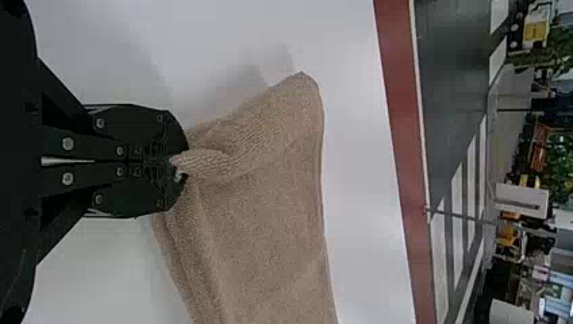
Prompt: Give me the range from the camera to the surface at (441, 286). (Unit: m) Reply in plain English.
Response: The range from the camera to the surface at (441, 286) is 4.10m.

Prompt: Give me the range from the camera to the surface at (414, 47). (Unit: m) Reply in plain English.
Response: The range from the camera to the surface at (414, 47) is 2.68m.

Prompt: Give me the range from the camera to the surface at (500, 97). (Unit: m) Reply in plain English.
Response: The range from the camera to the surface at (500, 97) is 5.95m.

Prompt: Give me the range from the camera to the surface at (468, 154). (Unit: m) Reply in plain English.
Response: The range from the camera to the surface at (468, 154) is 4.61m.

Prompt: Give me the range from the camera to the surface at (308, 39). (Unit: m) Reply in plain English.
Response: The range from the camera to the surface at (308, 39) is 0.32m.

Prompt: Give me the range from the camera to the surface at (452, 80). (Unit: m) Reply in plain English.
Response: The range from the camera to the surface at (452, 80) is 3.66m.

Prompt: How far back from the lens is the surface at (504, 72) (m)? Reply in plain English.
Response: The camera sees the surface at (504, 72) at a depth of 6.33m.

